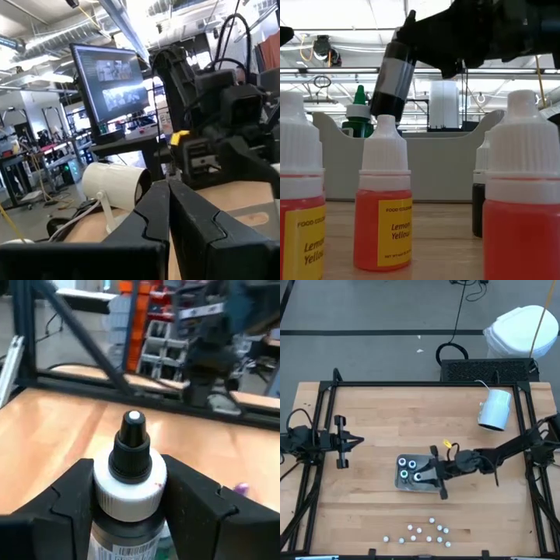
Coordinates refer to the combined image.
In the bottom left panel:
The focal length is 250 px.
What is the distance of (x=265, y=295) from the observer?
25.0 centimetres

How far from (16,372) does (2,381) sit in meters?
0.07

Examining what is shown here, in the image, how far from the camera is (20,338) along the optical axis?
0.47 meters

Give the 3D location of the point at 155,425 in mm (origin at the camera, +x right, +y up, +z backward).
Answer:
(27, -11, -469)

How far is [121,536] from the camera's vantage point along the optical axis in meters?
0.09

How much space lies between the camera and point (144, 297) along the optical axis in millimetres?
2128

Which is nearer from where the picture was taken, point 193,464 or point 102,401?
point 193,464

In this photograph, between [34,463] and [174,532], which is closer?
[174,532]

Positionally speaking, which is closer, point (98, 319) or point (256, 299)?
point (256, 299)

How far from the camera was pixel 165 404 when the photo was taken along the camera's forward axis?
520 mm

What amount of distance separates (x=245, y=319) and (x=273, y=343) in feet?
6.35

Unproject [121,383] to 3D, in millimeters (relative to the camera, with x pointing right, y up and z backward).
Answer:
(-39, 73, -509)

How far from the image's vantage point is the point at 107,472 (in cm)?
8.9

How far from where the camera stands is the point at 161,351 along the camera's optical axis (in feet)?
6.74

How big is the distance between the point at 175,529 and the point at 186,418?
432mm

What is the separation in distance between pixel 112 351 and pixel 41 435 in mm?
2346

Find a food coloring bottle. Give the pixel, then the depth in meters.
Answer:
(125, 490), 0.084 meters

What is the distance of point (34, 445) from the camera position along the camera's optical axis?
14.20 inches
